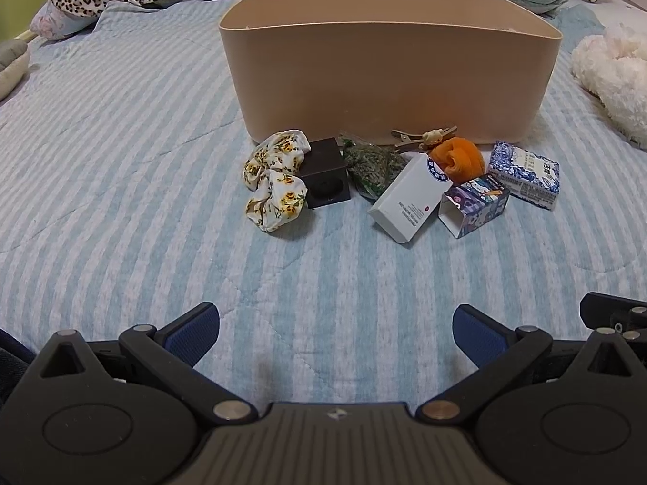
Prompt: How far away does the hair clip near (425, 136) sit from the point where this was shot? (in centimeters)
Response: The hair clip near (425, 136) sits about 27.0 cm away.

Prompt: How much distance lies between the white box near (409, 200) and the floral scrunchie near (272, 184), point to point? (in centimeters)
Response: Looks like 9.1 cm.

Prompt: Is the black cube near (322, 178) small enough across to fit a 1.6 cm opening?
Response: no

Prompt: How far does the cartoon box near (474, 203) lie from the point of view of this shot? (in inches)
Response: The depth is 9.1 in.

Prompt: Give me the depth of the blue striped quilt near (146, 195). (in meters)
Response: Around 0.270 m.

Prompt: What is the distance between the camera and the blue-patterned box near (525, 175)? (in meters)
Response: 0.255 m or so.

